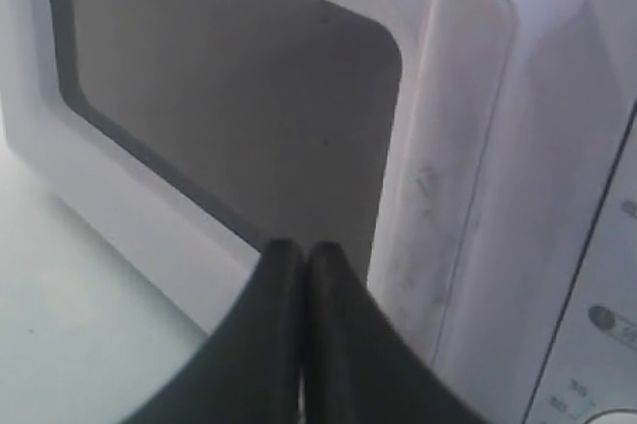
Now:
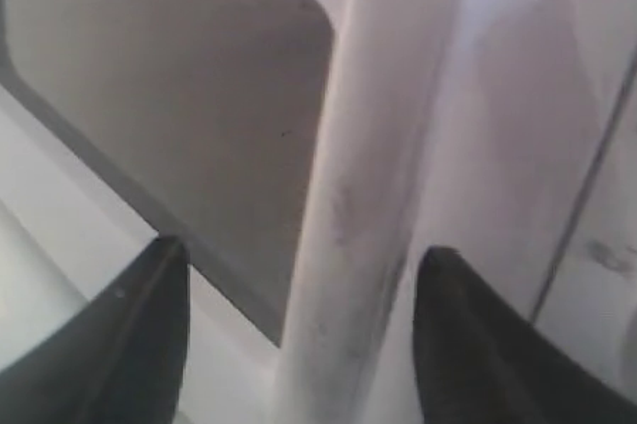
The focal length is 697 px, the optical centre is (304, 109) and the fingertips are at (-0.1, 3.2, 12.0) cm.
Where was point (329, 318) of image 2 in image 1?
[418, 275]
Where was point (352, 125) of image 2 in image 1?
[434, 125]
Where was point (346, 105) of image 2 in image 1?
[427, 111]
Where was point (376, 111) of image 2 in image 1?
[453, 113]
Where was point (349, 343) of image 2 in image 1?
[436, 292]
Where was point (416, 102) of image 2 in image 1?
[486, 105]
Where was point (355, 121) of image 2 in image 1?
[436, 121]
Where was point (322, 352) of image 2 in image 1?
[413, 303]
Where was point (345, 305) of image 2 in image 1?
[432, 261]
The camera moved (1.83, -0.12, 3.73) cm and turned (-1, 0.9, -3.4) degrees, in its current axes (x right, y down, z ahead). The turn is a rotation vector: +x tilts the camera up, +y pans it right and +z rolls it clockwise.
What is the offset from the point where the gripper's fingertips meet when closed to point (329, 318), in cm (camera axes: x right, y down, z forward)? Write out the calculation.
In image 1: (418, 275)
Lens distortion: small
Corrected for the turn = (418, 275) rotated by (1, -0.9, 3.4) degrees = (397, 268)
Disparity in x = 397 - 329 = 68 px
Pixels from centre = 397 - 304 = 93 px
Depth = (focal length × move right - pixels from centre × move ahead) / disparity = (697 × 1.83 - 93 × 3.73) / 68 = (1275.51 - 346.89) / 68 = 928.62 / 68 = 13.7 cm
Right of the camera = (x - centre x) × depth / focal length = (329 - 304) × 13.7 / 697 = 0.5 cm
Down from the camera = (y - centre y) × depth / focal length = (318 - 109) × 13.7 / 697 = 4.1 cm
From the fingertips = (right, down, depth) - fingertips = (0.5, 4.1, 13.7) - (-0.1, 3.2, 12.0) = (0.6, 0.9, 1.7) cm
If I closed now, would that point be between the fingertips? maybe
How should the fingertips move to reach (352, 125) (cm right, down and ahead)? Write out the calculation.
In image 1: (434, 125)
Lens distortion: small
Corrected for the turn = (434, 125) rotated by (1, -0.9, 3.4) degrees = (422, 120)
Disparity in x = 422 - 352 = 70 px
Pixels from centre = 422 - 304 = 118 px
Depth = (focal length × move right - pixels from centre × move ahead) / disparity = (697 × 1.83 - 118 × 3.73) / 70 = (1275.51 - 440.14) / 70 = 835.37 / 70 = 11.9 cm
Right of the camera = (x - centre x) × depth / focal length = (352 - 304) × 11.9 / 697 = 0.8 cm
Down from the camera = (y - centre y) × depth / focal length = (125 - 109) × 11.9 / 697 = 0.3 cm
From the fingertips = (right, down, depth) - fingertips = (0.8, 0.3, 11.9) - (-0.1, 3.2, 12.0) = (0.9, -2.9, -0.1) cm
If I closed now, would that point be between the fingertips? no
